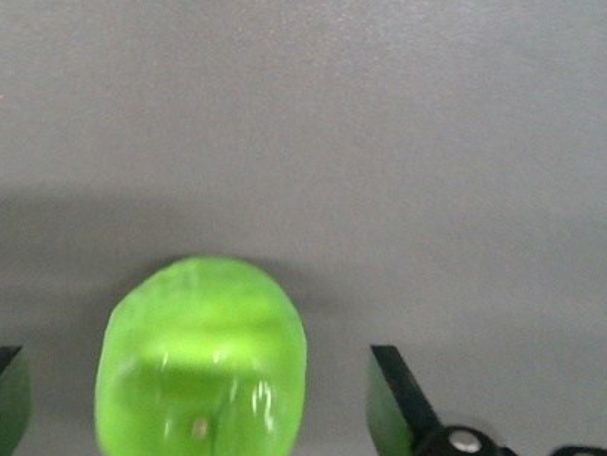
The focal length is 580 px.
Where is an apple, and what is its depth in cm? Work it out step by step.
Pixel: (203, 379)
Opposite edges: (95, 382), (305, 382)
Apparent span = 305 - 95 = 210 px
True span ≈ 6.4 cm
Distance from the camera = focal length * true span / apparent span = 580 * 6.4 / 210 = 17.7 cm
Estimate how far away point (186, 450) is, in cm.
16.3
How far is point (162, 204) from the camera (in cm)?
22.4
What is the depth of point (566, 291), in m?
0.23
